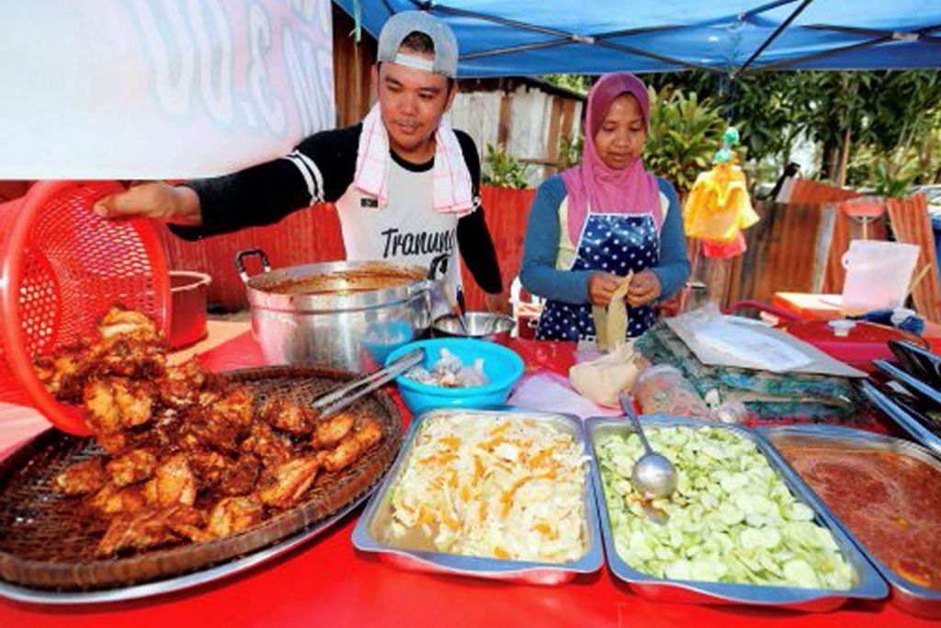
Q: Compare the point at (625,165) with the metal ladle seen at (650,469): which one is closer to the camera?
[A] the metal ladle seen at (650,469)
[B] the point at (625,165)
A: A
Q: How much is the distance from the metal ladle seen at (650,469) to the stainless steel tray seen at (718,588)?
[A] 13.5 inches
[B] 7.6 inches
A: B
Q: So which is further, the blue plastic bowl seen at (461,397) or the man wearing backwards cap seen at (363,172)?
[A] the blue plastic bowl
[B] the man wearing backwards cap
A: B
